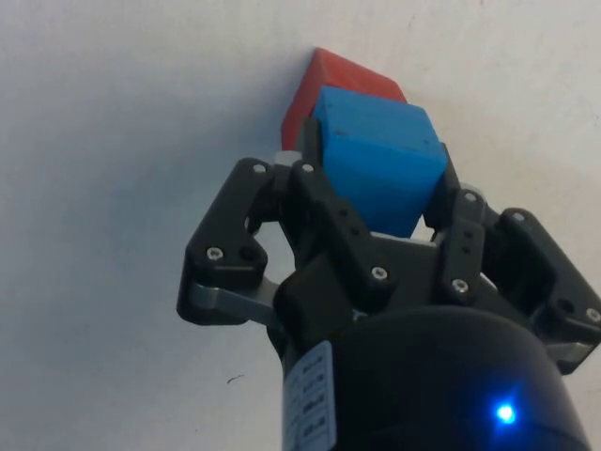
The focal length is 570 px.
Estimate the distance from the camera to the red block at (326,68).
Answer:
I'd estimate 27.6 centimetres.
